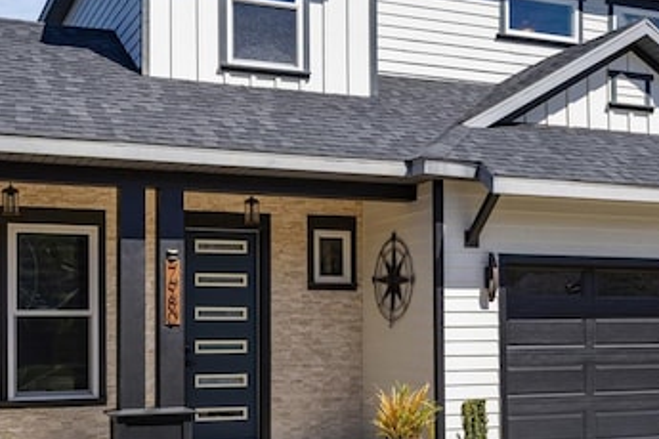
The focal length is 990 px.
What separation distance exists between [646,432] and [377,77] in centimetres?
532

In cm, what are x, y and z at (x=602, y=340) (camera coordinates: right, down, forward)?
(313, 139, 1145)

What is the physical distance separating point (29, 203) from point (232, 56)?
9.38 ft

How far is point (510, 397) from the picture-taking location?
35.6 feet

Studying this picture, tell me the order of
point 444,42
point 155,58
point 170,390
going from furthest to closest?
point 444,42, point 155,58, point 170,390

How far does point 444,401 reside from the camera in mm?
10373

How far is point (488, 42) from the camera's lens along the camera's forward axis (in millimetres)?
13925

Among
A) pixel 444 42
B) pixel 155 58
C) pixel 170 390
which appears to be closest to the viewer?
pixel 170 390

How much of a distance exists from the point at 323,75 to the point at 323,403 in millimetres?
3928

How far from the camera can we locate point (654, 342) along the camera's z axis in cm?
1179

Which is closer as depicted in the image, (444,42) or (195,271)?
(195,271)

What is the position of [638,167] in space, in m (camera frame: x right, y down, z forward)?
(3.57, -0.61, 11.50)

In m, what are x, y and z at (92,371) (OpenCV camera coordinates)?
(-2.58, 1.65, 10.83)

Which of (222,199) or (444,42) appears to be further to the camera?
(444,42)

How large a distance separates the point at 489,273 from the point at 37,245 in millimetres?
4876

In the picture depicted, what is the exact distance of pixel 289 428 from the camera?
11507mm

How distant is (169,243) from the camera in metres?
9.74

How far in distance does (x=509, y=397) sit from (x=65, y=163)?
5295mm

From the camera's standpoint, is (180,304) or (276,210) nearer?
(180,304)

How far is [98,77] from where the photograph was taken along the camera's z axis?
10872mm

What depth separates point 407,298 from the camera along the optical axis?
11.1 metres

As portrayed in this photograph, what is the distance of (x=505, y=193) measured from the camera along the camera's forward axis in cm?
1026

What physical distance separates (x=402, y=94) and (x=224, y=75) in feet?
7.88
